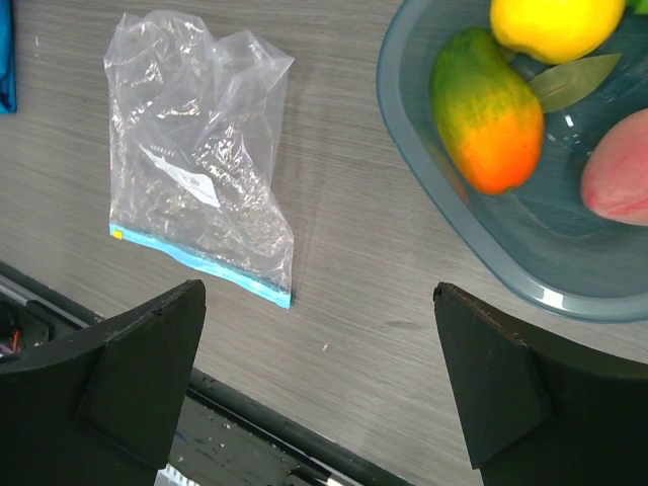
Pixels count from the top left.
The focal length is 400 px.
food pixel:
[484, 111]
